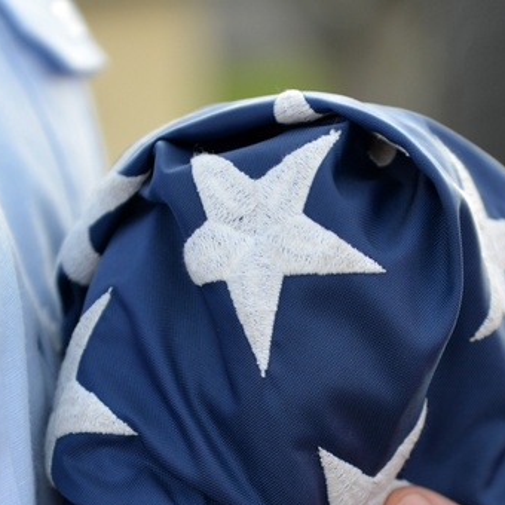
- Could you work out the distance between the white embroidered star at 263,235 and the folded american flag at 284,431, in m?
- Estimated: 0.049 metres.
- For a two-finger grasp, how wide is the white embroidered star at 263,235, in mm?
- I'd say 50 millimetres.
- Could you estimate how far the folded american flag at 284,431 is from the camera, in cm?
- The camera is 50.0 centimetres from the folded american flag at 284,431.
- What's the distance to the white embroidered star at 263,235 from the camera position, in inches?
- Close to 19.8 inches.
